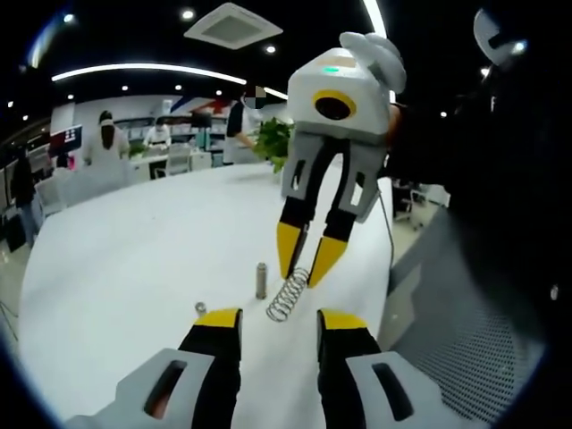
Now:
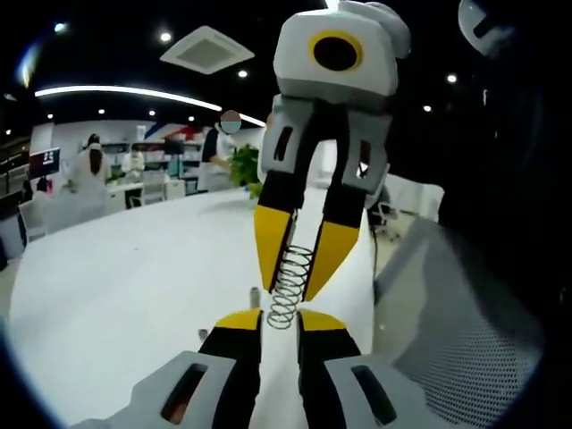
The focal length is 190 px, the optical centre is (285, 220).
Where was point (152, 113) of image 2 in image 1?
[178, 87]
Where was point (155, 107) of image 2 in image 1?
[182, 82]
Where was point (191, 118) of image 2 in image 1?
[219, 92]
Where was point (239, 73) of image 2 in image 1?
[268, 49]
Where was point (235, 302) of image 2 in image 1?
[245, 275]
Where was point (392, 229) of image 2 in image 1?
[416, 217]
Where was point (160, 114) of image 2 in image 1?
[186, 89]
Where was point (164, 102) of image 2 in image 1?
[191, 76]
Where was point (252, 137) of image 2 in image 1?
[279, 112]
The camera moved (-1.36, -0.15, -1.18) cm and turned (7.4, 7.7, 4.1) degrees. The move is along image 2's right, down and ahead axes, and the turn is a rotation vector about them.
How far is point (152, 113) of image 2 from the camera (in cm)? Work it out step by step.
In image 1: (178, 87)
Lens distortion: too large to triangulate
Estimated depth ≈ 347.3 cm
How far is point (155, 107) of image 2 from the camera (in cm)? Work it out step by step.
In image 1: (182, 82)
Lens distortion: too large to triangulate
Estimated depth ≈ 346.0 cm
